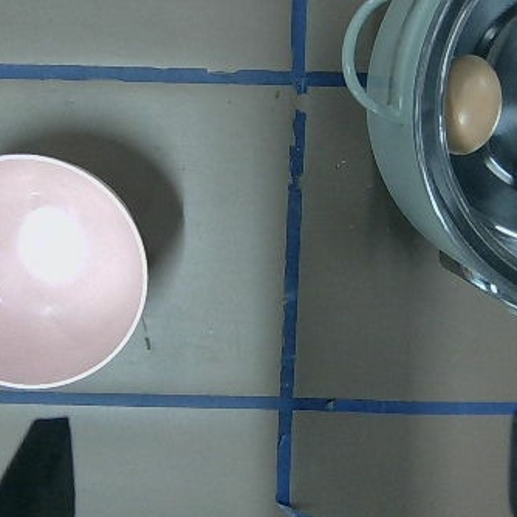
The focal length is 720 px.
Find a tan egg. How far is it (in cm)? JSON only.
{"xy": [471, 110], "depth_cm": 41.4}
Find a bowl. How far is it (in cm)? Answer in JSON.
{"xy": [28, 259], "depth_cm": 50.4}
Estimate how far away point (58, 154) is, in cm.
50.0
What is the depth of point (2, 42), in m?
0.49
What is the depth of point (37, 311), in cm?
50.5
